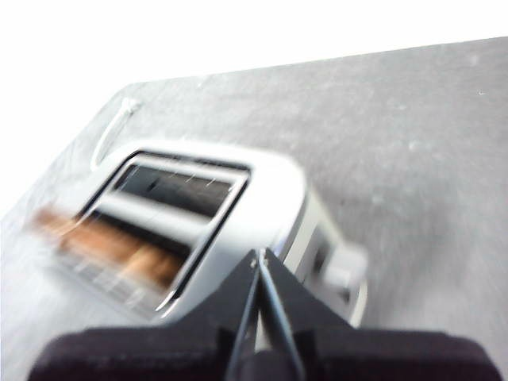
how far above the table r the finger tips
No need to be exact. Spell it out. Two hundred thirty-nine millimetres.
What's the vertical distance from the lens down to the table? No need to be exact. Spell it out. Three hundred forty millimetres.
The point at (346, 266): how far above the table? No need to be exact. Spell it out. One hundred thirty-two millimetres.
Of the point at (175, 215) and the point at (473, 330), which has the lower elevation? The point at (473, 330).
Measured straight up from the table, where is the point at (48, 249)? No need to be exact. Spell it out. One hundred seventy-nine millimetres.
